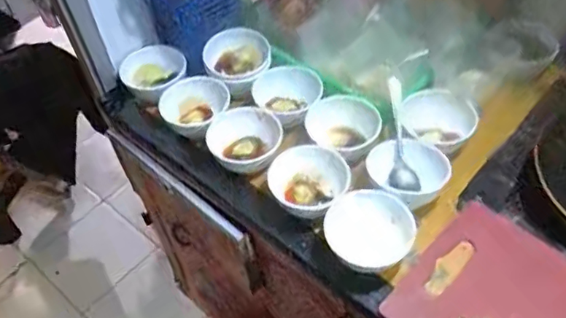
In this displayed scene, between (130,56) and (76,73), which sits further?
(76,73)

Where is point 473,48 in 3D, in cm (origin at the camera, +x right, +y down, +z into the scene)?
(26.9, -15.6, 74.5)

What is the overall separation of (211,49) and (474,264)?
45.3cm

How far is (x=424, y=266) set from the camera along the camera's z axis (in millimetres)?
579

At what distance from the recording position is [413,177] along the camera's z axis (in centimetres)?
60.5

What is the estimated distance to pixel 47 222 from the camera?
70.00 inches

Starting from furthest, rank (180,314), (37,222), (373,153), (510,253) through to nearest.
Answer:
(37,222), (180,314), (373,153), (510,253)

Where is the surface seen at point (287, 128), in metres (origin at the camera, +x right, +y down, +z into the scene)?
(0.006, -0.041, 0.710)

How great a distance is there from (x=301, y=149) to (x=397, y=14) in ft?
0.873

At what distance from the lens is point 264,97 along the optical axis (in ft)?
2.436

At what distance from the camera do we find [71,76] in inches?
61.55

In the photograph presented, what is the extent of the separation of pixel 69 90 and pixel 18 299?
2.114ft

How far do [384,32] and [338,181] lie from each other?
0.252 meters

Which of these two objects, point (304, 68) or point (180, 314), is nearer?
point (304, 68)

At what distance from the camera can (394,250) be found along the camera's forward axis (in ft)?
1.819

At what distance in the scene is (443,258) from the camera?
0.583 m

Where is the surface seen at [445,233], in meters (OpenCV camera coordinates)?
(0.183, 0.084, 0.596)

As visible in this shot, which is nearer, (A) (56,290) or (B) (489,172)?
(B) (489,172)

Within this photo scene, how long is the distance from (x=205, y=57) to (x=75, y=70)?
948mm

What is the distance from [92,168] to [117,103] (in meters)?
1.205

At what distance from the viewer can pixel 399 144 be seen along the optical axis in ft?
2.095

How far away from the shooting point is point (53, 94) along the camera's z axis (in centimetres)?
158.7

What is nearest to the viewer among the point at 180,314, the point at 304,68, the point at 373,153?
the point at 373,153
